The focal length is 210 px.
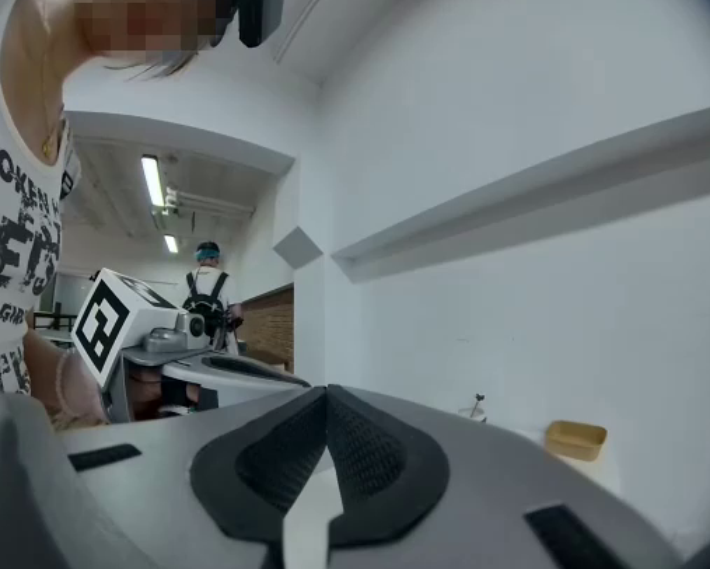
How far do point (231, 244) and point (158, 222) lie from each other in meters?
1.69

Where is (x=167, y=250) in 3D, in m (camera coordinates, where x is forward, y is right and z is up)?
(3.724, -4.281, 0.797)

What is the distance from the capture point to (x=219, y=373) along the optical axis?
117mm

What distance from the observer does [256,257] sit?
254.4cm

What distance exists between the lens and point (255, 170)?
2471 millimetres

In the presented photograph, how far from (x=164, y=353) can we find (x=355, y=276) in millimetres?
1107

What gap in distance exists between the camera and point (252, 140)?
1.05 meters

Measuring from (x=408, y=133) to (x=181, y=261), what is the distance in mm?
5293

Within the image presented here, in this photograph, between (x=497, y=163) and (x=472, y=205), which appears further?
(x=472, y=205)

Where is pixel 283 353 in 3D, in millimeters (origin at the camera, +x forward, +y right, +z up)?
(2003, -712, -709)

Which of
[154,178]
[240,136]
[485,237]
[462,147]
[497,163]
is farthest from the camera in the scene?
[154,178]

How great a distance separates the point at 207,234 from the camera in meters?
4.00

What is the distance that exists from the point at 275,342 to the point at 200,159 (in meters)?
2.50

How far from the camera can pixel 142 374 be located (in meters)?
0.10

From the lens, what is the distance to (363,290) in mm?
1148

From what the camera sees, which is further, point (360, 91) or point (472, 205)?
point (360, 91)

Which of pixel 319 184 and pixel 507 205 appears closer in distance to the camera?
pixel 507 205

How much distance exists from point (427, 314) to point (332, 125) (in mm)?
1347

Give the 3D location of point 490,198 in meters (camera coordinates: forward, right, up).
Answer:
(0.608, 0.444, 0.273)

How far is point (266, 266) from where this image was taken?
2.18m

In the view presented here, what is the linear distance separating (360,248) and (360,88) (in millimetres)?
1028

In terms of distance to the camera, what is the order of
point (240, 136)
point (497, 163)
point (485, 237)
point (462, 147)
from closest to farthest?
point (497, 163)
point (462, 147)
point (485, 237)
point (240, 136)

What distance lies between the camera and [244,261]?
3.17 metres
